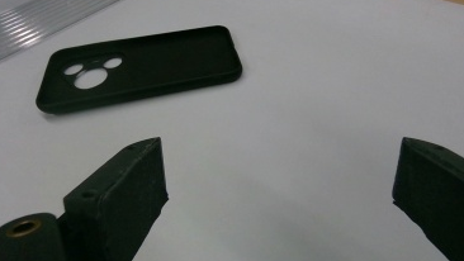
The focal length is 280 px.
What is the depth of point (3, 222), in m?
0.17
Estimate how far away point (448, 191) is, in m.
0.07
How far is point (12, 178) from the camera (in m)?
0.19
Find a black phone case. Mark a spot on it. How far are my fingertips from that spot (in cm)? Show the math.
Where the fingertips would meet: at (276, 148), depth ≈ 11.2 cm
Black phone case: at (176, 61), depth ≈ 25.5 cm
Forward = object depth - fingertip depth = 25.5 - 11.2 = 14.3 cm
Right of the fingertips ≈ -8.0 cm
Down from the fingertips ≈ -7.3 cm
Distance = √(forward² + right² + down²) = √(14.3² + (-8.0)² + (-7.3)²) = 17.9 cm
